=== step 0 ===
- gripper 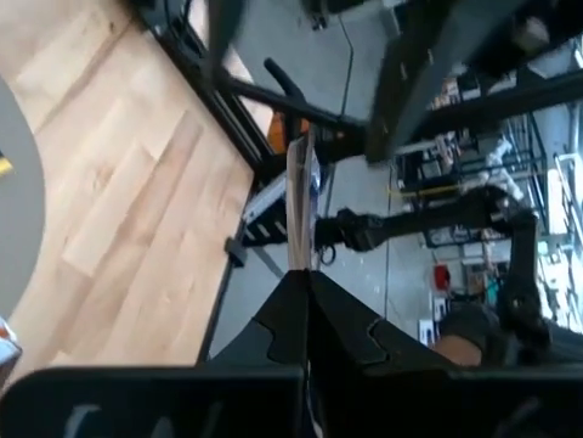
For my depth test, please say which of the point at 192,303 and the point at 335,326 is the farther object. the point at 192,303
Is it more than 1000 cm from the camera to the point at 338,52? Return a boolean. false
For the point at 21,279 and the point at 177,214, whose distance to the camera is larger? the point at 177,214
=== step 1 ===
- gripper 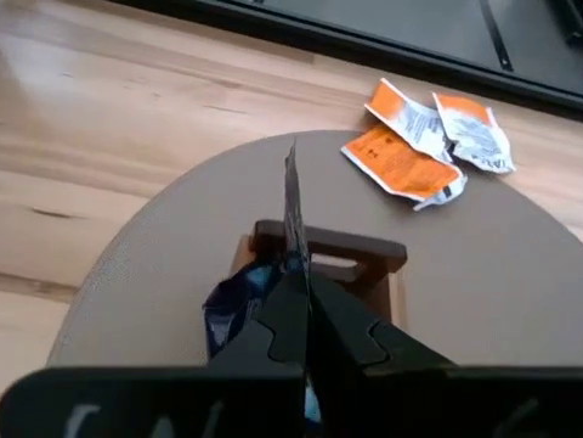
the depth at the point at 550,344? 25.1 cm
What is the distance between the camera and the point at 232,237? 23.2 cm
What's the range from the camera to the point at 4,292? 18.4 cm
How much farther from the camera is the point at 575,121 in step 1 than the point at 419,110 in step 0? 26.7 cm
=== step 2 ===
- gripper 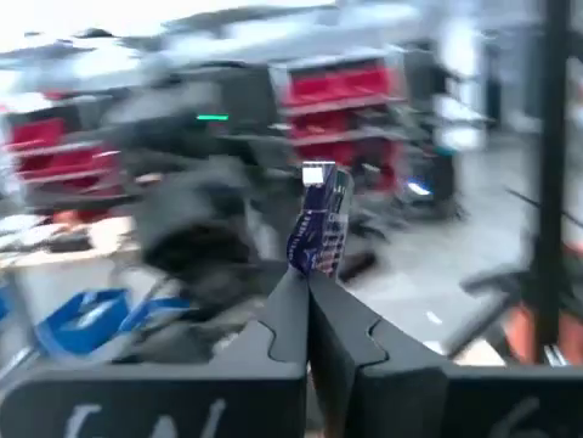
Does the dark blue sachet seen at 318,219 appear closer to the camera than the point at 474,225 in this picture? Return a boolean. true
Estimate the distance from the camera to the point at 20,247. 208.3 cm
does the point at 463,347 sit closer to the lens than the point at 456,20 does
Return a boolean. true
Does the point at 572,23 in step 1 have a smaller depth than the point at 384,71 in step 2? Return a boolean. true
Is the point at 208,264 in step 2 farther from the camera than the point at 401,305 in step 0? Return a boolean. false
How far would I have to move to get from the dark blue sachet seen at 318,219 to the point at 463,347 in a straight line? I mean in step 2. 57.3 cm
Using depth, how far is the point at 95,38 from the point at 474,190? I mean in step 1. 31.0 cm
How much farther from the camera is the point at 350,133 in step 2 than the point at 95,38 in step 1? 369.3 cm
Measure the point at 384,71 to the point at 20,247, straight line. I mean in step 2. 348.3 cm
